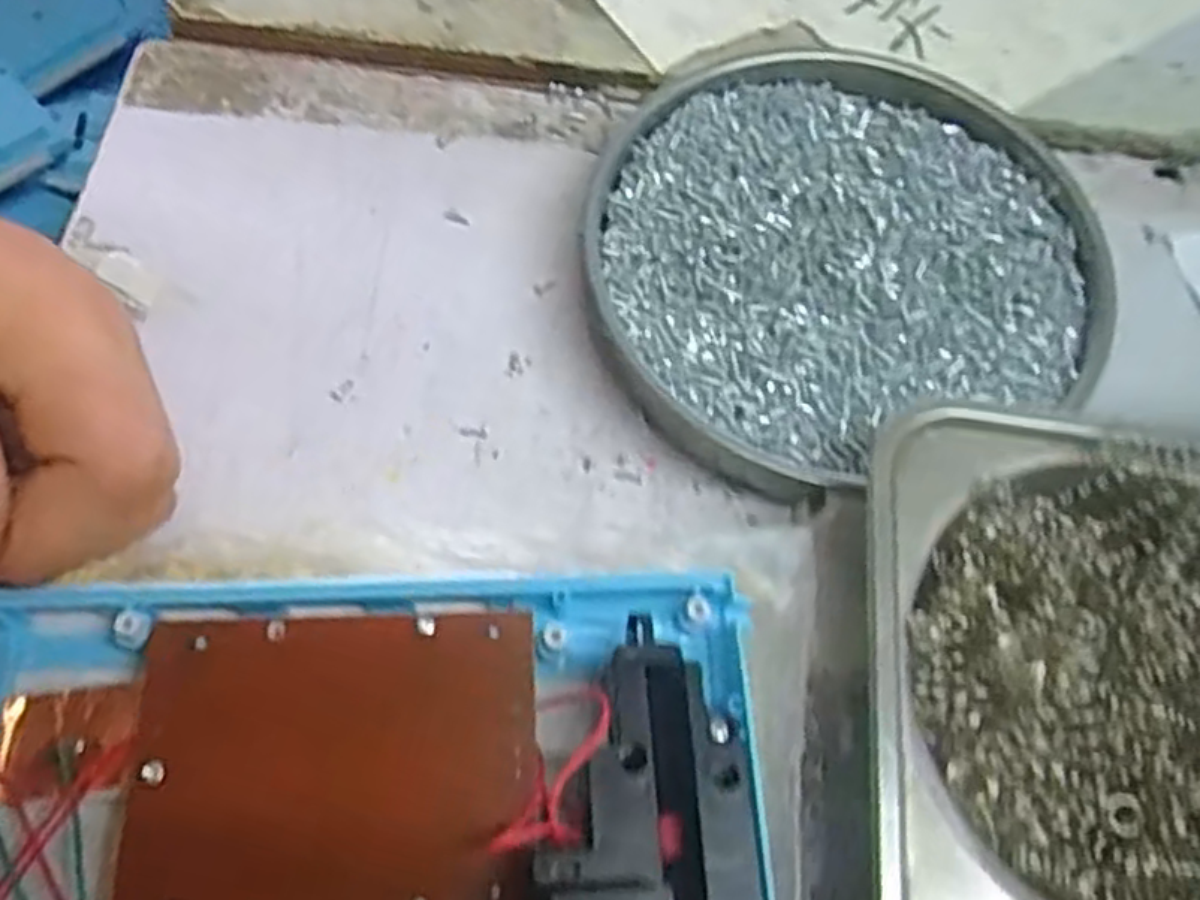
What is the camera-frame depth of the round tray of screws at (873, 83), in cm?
27.5
